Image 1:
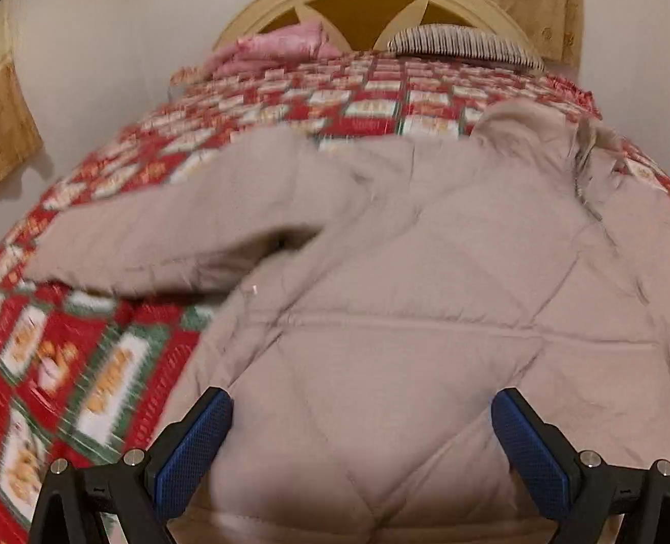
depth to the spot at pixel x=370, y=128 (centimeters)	36.7
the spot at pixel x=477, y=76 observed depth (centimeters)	73.1
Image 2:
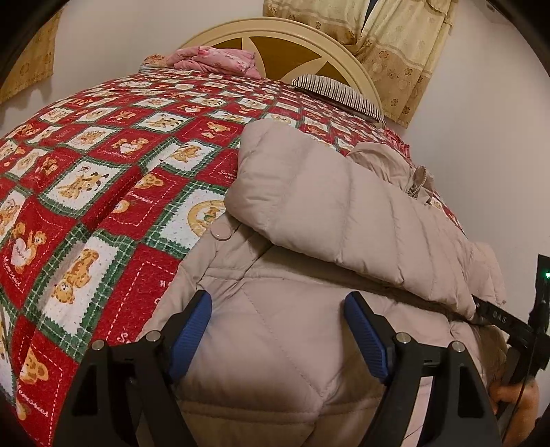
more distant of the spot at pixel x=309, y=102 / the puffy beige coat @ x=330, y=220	spot at pixel x=309, y=102
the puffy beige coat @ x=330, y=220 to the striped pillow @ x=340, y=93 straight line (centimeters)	130.1
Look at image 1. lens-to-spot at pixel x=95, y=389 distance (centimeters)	13.9
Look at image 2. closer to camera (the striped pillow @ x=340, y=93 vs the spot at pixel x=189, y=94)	spot at pixel x=189, y=94
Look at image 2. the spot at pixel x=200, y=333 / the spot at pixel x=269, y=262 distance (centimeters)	6.1
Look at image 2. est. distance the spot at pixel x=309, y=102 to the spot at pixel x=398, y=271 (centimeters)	98.6
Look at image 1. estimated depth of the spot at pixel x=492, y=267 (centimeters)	14.0
